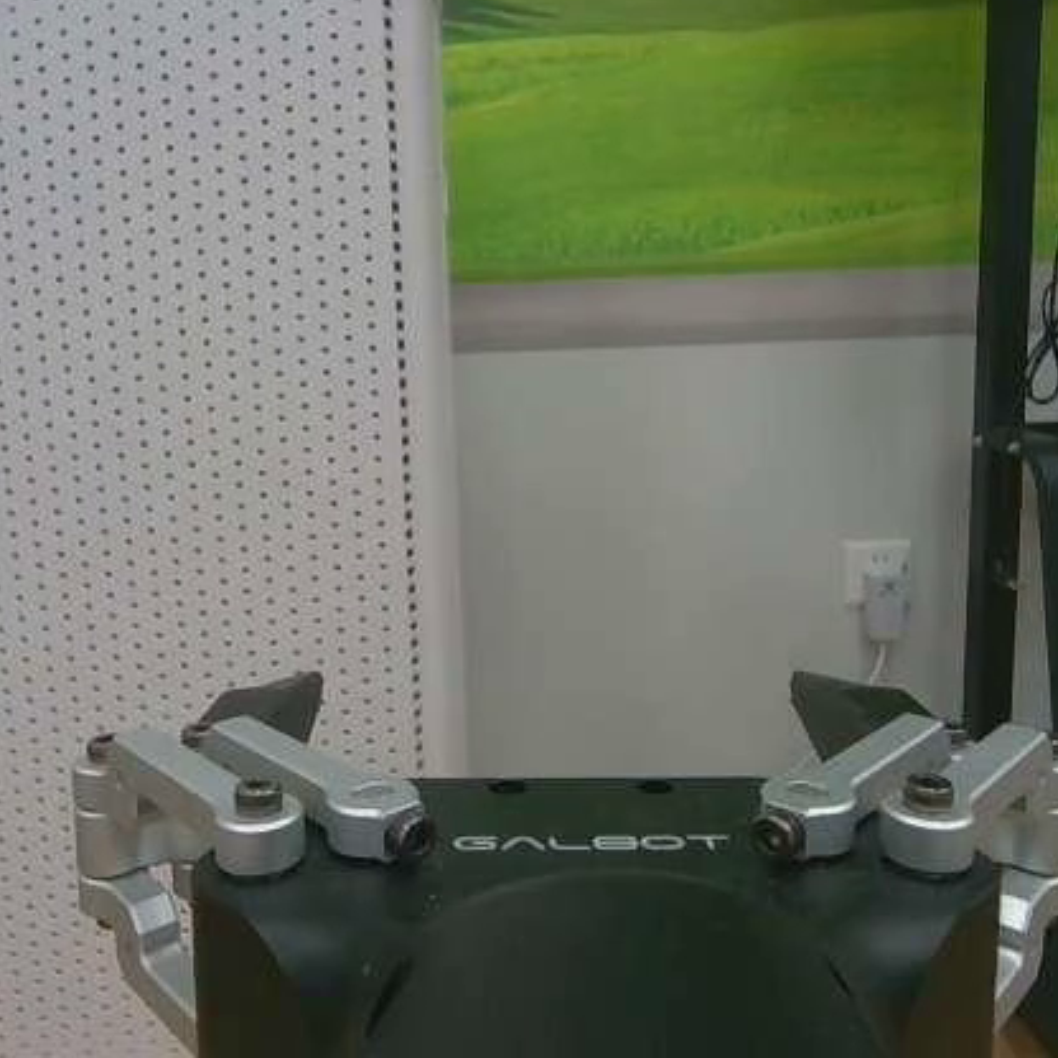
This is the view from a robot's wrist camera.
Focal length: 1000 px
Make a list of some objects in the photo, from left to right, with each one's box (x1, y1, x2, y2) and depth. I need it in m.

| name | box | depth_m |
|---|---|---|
| white wall socket | [842, 539, 910, 608] | 1.274 |
| white power plug | [862, 570, 910, 684] | 1.253 |

